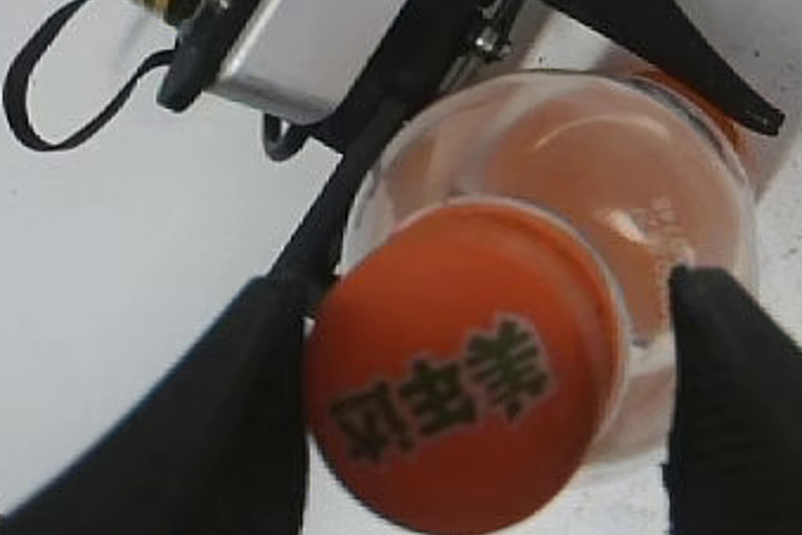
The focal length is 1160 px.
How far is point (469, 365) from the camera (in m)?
0.104
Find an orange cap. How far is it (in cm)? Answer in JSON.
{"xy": [462, 370], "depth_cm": 10.4}
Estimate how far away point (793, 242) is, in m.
0.334
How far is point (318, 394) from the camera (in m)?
0.107
